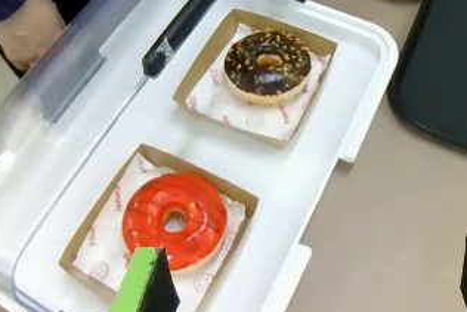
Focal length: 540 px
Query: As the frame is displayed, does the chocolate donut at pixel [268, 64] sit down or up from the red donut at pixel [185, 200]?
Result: up
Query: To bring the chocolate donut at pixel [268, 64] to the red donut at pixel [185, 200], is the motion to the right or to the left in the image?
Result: left
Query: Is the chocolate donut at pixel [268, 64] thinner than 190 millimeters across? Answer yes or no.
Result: yes
